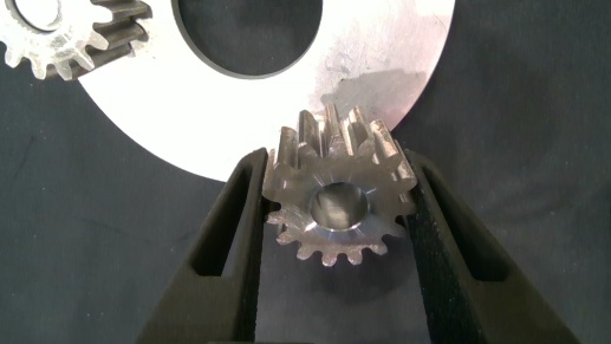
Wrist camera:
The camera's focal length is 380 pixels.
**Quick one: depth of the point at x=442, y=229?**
About 8.8 cm.

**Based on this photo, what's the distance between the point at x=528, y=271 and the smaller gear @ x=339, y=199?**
About 13.4 cm.

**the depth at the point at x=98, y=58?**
About 11.6 cm.

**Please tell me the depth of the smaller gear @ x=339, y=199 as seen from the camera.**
About 10.8 cm.

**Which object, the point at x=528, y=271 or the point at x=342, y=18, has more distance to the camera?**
The point at x=528, y=271.

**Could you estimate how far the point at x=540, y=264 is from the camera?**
About 18.5 cm.

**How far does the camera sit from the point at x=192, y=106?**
About 14.6 cm.

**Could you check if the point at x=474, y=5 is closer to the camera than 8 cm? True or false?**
False.

